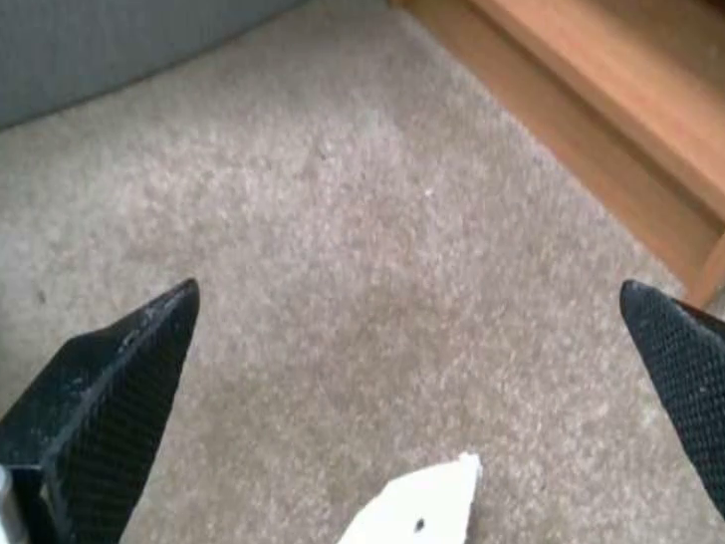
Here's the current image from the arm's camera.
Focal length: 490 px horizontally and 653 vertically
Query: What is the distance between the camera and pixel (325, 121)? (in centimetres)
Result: 42.9 cm
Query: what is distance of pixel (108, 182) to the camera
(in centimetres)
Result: 37.8 cm
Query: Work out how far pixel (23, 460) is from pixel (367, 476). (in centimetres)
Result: 22.1 cm
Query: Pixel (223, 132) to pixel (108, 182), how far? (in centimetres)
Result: 9.5 cm
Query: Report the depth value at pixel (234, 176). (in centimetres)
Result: 38.9 cm
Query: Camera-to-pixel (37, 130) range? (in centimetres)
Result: 40.0 cm
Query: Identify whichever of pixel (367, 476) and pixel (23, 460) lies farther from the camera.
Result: pixel (367, 476)
